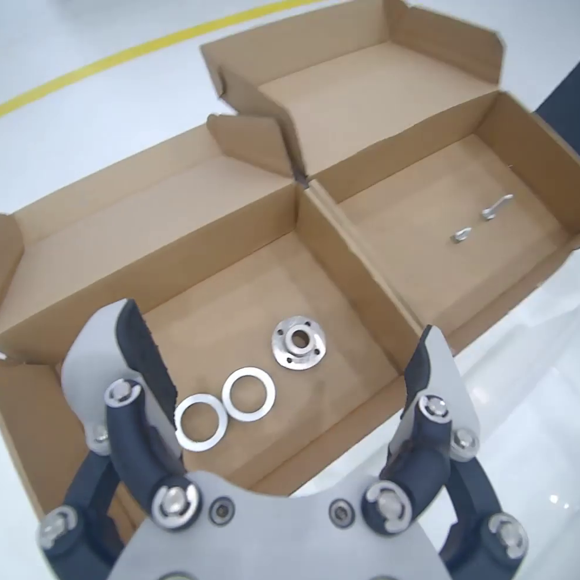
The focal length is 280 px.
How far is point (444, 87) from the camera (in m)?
0.344
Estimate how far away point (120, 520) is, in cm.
22.4
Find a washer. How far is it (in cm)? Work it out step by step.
Pixel: (260, 375)
Endpoints: (221, 394), (275, 394)
Span in the image = 275 - 221 = 54 px
Physical span ≈ 5.1 cm
Distance from the camera = focal length · physical span / span in the image = 280 · 5.1 / 54 = 26.4 cm
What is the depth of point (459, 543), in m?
0.066
